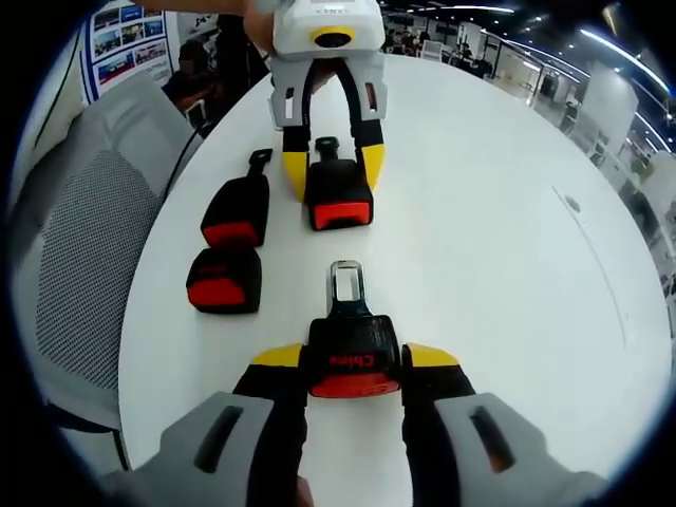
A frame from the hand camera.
(1) What's the range from the camera to point (243, 345)? No need to be exact.
Solution: 13 cm
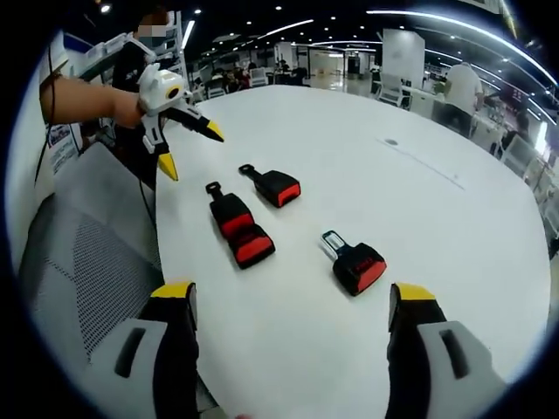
(2) What's the range from the camera to point (303, 346)? No need to be exact.
Solution: 15 cm
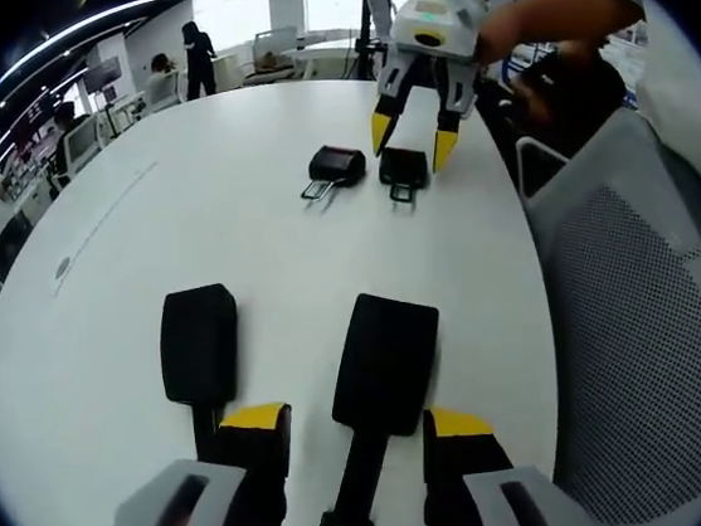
(3) What's the range from the camera to point (426, 272)? No need to be exact.
Solution: 20 cm
